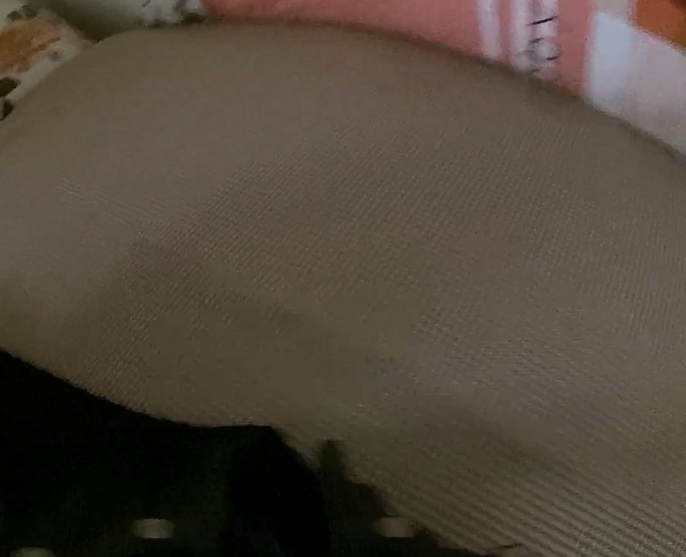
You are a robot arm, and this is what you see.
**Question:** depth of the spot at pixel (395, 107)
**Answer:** Maybe 0.229 m.

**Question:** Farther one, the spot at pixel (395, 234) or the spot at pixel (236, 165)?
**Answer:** the spot at pixel (236, 165)

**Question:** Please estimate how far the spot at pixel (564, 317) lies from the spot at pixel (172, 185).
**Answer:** About 0.207 m, straight-line.

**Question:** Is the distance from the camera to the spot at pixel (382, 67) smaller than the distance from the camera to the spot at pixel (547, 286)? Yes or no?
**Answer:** No.

